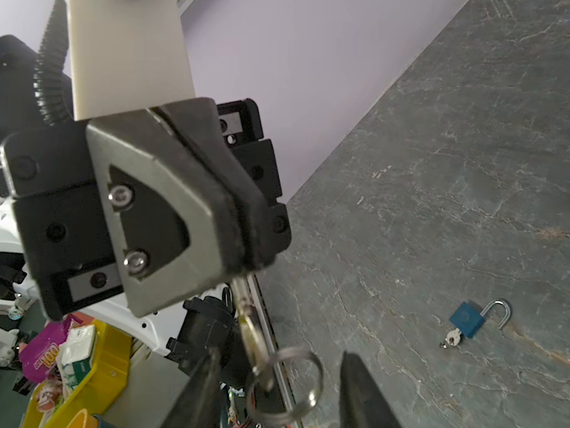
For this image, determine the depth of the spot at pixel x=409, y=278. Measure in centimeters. 47.5 cm
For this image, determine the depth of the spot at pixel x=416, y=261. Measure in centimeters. 48.0 cm
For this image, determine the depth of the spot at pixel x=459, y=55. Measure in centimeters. 62.2 cm
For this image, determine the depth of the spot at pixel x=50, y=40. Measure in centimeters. 13.5 cm
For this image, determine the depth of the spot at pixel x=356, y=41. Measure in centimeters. 70.5 cm
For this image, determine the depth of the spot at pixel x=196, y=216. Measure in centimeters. 8.3 cm
